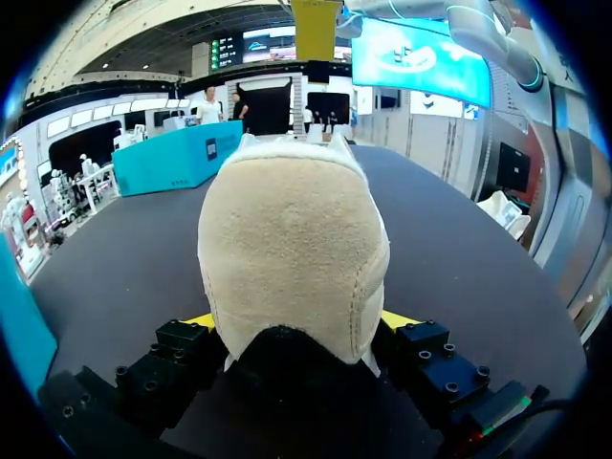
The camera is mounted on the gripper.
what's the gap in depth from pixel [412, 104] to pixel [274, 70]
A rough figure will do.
Around 1.7 m, I think.
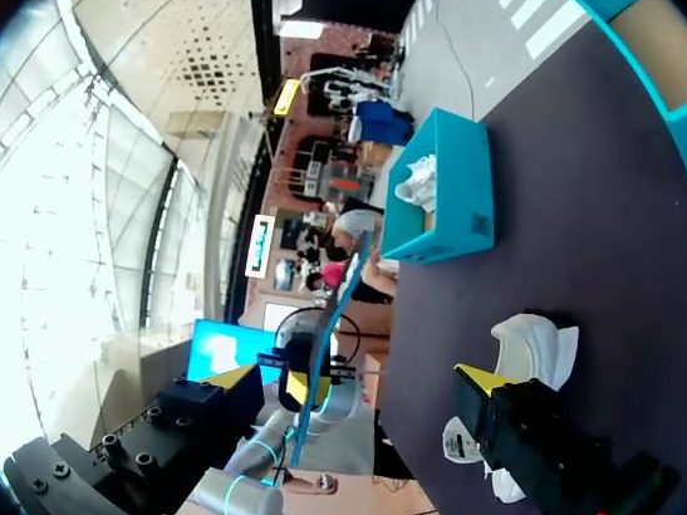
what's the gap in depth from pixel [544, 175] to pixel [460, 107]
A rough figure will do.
Around 1.7 m, I think.
